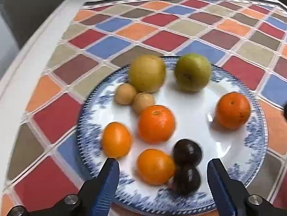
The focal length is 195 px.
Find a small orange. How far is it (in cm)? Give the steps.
Location: (155, 165)
Edges: (136, 167), (175, 167)
Size in the image = 175 - 136 = 39 px
Actual size ≈ 3.5 cm
Distance from the camera = focal length · actual size / size in the image = 195 · 3.5 / 39 = 17.5 cm
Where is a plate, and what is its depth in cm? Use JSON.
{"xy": [255, 148], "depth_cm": 18.8}
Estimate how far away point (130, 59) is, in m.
0.311
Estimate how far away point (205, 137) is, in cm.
20.9
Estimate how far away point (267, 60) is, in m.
0.311
